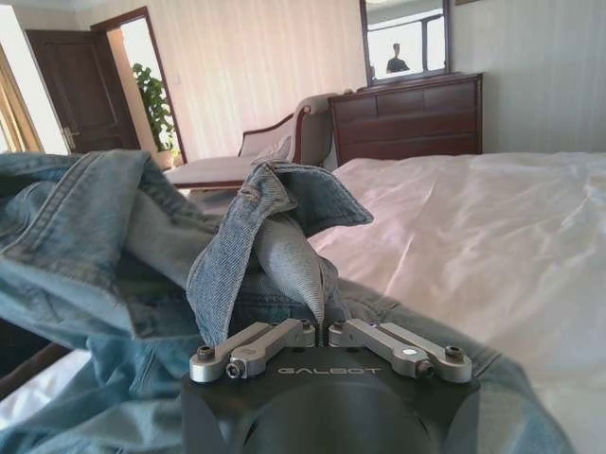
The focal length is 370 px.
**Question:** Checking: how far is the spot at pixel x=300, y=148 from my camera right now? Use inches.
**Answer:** roughly 124.0 in

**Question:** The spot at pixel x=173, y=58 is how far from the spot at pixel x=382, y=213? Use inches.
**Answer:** roughly 163.5 in

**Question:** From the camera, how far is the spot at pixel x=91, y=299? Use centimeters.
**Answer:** roughly 24.6 cm

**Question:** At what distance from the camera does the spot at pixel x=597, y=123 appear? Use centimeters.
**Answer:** roughly 286.8 cm

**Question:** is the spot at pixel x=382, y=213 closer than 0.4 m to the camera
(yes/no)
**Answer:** no

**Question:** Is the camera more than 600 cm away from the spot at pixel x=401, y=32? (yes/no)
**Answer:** no

